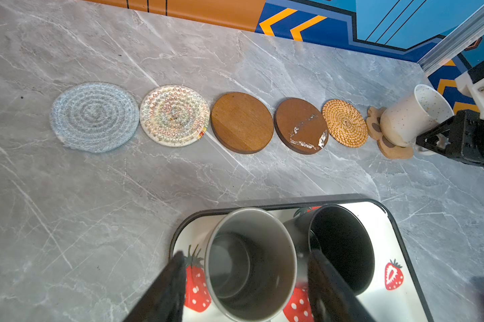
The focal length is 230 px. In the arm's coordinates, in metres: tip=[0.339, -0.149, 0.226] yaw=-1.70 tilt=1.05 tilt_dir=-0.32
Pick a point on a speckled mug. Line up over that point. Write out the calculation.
Speckled mug: at (408, 120)
Spot straight below the gripper: (205, 275)
Offset right in the picture ~ 0.362 m
Offset up in the picture ~ 0.237 m
Picture right, in the arm's axes = (cos(yaw), sin(yaw)) = (cos(-1.70), sin(-1.70)) = (-0.129, -0.992)
Picture up, in the arm's axes = (-sin(yaw), cos(yaw)) = (0.992, -0.129)
Move = offset right * picture right + offset up * picture up = 0.362 * (-0.129, -0.992) + 0.237 * (0.992, -0.129) = (0.188, -0.390) m
Target = tip + move = (0.339, -0.149) + (0.188, -0.390) = (0.527, -0.539) m
Distance to move = sqrt(0.188**2 + (-0.390)**2) = 0.433 m
Lined up before moving (within 0.02 m)? 0.433 >= 0.02, so no
